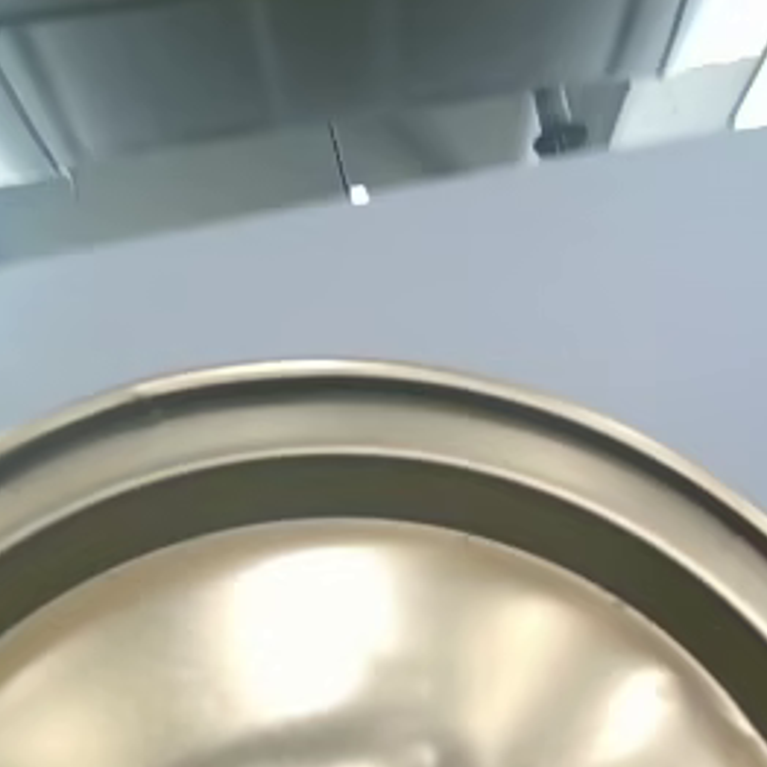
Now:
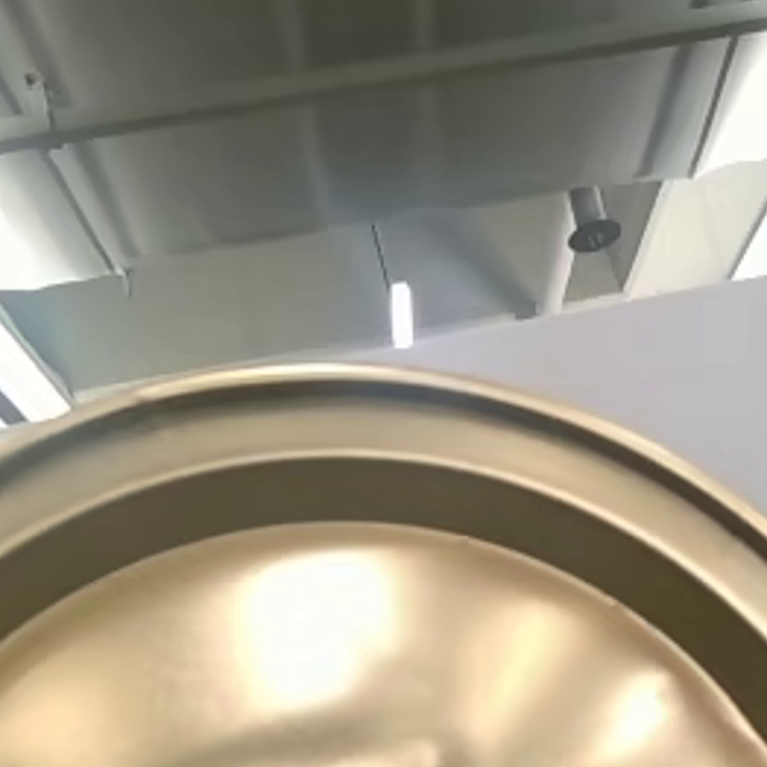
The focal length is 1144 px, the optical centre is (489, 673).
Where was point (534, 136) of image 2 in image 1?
[496, 29]
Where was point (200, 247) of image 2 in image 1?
[148, 146]
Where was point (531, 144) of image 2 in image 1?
[493, 39]
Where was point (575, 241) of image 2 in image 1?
[540, 145]
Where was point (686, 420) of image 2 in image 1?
[652, 290]
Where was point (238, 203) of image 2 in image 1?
[187, 98]
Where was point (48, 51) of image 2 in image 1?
out of view
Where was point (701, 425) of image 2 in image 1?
[667, 296]
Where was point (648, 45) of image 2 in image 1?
out of view
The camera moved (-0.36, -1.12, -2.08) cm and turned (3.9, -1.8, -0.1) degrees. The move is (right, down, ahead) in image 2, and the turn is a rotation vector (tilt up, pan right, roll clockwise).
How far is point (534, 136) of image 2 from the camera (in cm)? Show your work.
Match in image 1: (496, 29)
Lens distortion: too large to triangulate
Estimated depth ≈ 219.3 cm
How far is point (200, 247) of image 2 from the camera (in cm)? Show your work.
Match in image 1: (148, 146)
Lens distortion: small
Corrected for the turn = (148, 146) rotated by (-3.9, 1.8, 0.1) degrees = (197, 241)
Parallax in y = 241 - 247 = -6 px, too small to triangulate
Estimated depth ≈ 255.7 cm
